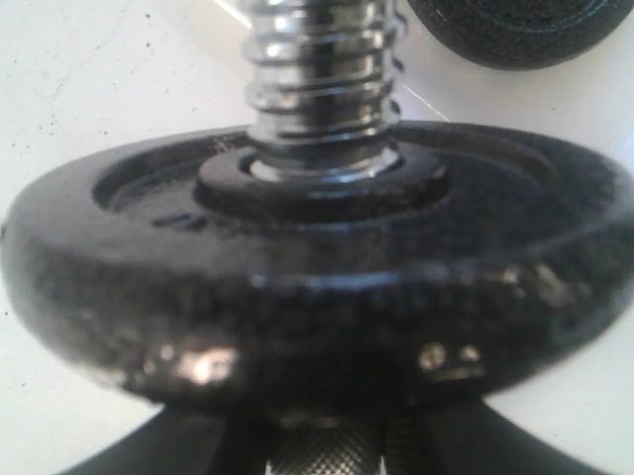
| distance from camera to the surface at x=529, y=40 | 169 mm |
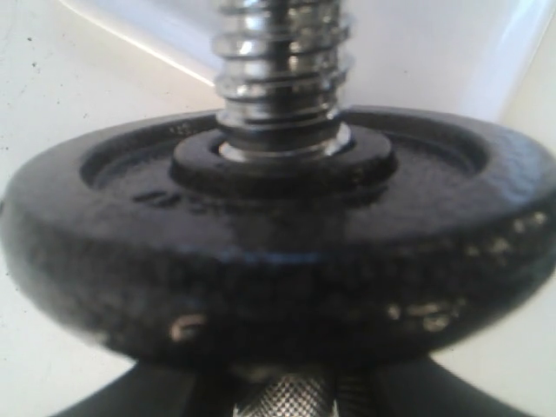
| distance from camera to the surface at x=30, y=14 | 155 mm |
